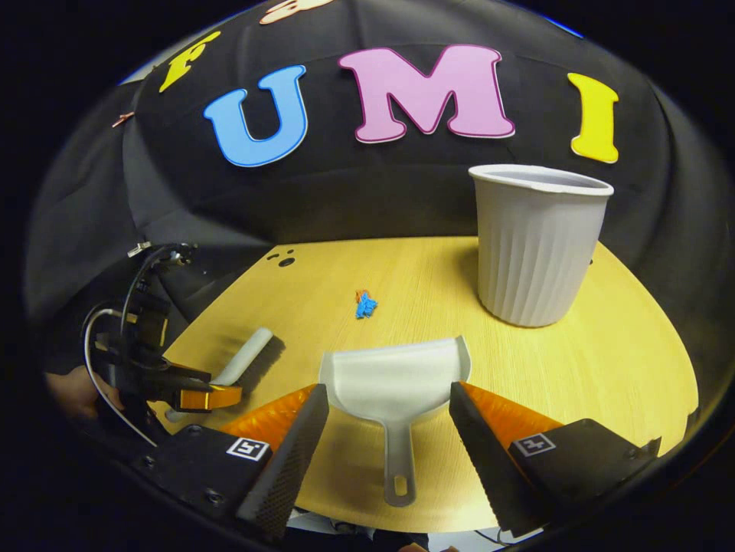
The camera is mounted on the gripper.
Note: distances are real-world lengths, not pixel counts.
- distance from the point at (456,287) to the point at (444,429): 31.4 cm
- distance from the point at (504,248) to the point at (385,146): 43.8 cm
- distance from the point at (292,286) to the point at (318,208): 28.8 cm
- larger camera distance the point at (444,429) or the point at (385,146): the point at (385,146)
- camera depth of the point at (456,287): 46.5 cm
- sensor-to-point at (504,248) distance: 29.4 cm
- depth reading for the point at (395,116): 48.0 cm
- further back: the point at (292,286) or the point at (318,208): the point at (318,208)
